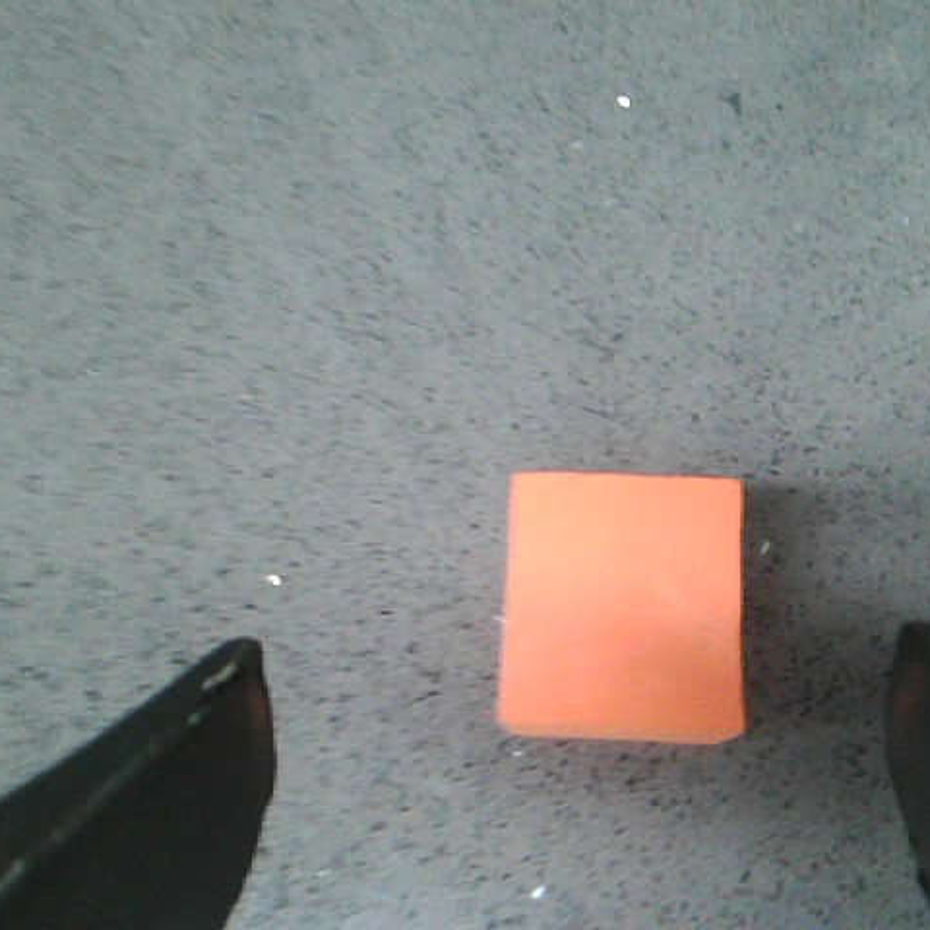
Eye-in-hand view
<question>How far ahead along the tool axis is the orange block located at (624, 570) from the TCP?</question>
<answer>4.4 inches</answer>
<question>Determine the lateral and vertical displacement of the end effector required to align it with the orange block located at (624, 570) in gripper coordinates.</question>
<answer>0.3 inches right, 1.7 inches down</answer>
